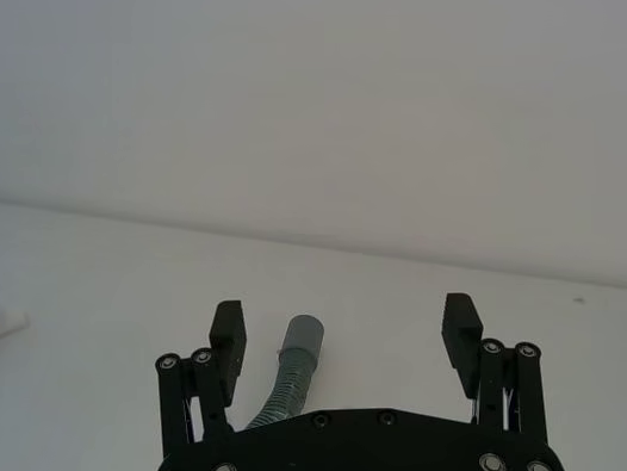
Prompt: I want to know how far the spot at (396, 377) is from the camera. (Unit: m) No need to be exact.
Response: Around 0.33 m

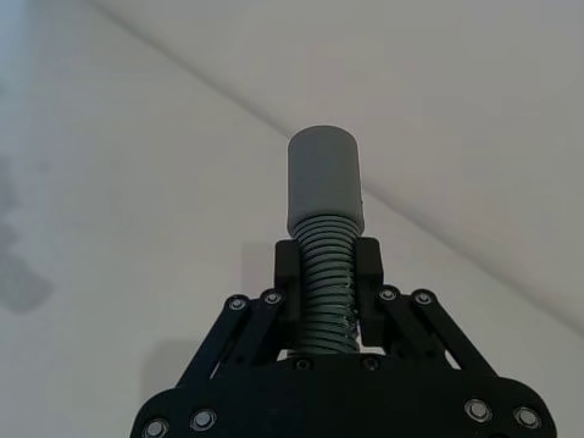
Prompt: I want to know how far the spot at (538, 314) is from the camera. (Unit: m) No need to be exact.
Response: Around 0.37 m

